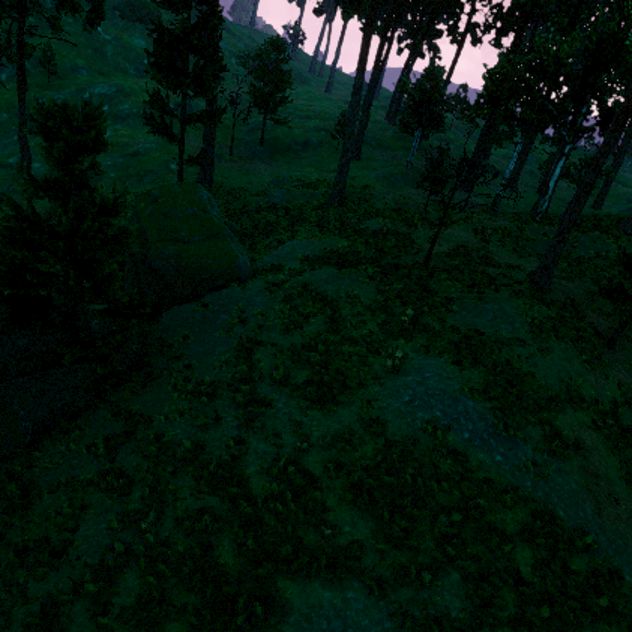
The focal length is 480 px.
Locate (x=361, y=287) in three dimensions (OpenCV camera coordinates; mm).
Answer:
(1754, -1019, 18769)

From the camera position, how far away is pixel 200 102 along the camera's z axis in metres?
59.3

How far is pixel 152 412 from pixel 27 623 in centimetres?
615

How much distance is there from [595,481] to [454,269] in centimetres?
1040

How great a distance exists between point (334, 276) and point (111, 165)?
29.8 m

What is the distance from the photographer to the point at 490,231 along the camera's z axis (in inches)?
982

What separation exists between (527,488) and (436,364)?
4.19 meters

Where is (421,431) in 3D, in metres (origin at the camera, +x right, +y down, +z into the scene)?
(2.70, 2.99, 11.99)

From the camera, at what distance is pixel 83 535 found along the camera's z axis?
10585mm

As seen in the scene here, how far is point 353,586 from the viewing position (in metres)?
9.11

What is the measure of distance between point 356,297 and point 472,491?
9119 millimetres

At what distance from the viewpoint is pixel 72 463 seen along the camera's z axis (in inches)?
508

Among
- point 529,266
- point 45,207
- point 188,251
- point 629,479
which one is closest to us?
point 629,479

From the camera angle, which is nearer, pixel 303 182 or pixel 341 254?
pixel 341 254

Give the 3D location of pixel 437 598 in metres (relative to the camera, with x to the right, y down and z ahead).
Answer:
(2.44, 5.66, 8.94)

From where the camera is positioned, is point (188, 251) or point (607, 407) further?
point (188, 251)

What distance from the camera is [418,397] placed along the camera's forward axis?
1272 cm

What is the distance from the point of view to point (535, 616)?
28.7ft

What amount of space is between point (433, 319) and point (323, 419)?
649 cm

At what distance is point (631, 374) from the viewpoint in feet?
56.1

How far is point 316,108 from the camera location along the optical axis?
220 feet

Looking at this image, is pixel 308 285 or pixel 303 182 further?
pixel 303 182

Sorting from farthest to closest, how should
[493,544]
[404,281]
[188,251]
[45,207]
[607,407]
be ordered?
[45,207] → [188,251] → [404,281] → [607,407] → [493,544]
